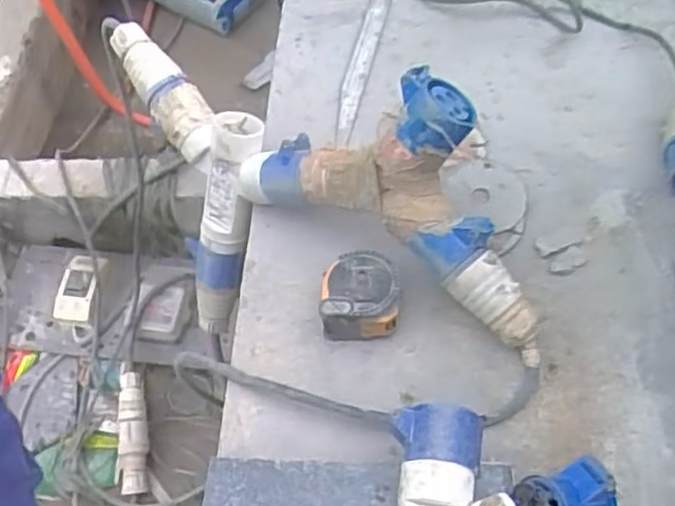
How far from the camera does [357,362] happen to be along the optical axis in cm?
60.0

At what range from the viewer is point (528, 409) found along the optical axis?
0.558 metres

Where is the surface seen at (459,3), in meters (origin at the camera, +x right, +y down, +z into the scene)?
(0.136, -0.278, 0.806)

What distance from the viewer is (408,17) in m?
0.806

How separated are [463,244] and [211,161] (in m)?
0.269

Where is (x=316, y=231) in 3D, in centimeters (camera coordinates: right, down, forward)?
(-1.9, -2.0, 67.4)

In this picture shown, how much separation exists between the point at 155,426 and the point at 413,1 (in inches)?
35.42

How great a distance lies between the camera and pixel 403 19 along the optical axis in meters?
0.806

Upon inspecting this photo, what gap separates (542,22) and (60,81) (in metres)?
1.218

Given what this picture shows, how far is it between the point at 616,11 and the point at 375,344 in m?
0.470

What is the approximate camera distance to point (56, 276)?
1398mm

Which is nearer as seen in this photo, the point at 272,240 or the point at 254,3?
the point at 272,240

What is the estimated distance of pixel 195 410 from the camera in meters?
1.323

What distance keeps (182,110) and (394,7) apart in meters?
0.285

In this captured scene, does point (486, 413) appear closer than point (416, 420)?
No

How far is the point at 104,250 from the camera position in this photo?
1.467 m

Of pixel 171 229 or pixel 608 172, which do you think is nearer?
pixel 608 172

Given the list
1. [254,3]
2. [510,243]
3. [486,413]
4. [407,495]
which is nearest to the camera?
[407,495]

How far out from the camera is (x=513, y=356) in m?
0.578

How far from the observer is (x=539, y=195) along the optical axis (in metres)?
0.666

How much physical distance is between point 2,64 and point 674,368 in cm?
148.3

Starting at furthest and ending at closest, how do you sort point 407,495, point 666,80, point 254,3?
1. point 254,3
2. point 666,80
3. point 407,495

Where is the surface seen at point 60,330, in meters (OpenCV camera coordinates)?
(-0.529, 0.148, 1.390)
